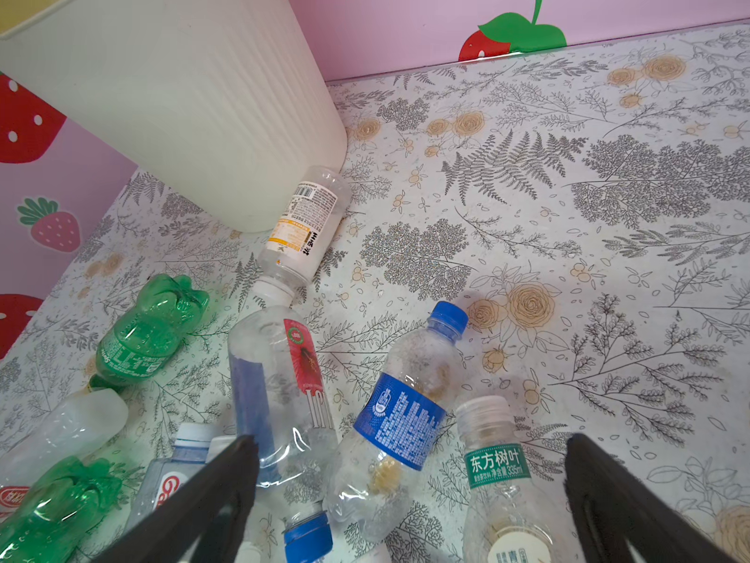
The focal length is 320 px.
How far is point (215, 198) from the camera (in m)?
0.362
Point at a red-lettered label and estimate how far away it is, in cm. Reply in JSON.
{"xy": [306, 366], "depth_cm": 26.7}
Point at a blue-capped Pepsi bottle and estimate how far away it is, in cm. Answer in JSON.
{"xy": [375, 477], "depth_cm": 20.5}
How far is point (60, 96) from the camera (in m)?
0.251
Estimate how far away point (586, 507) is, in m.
0.084
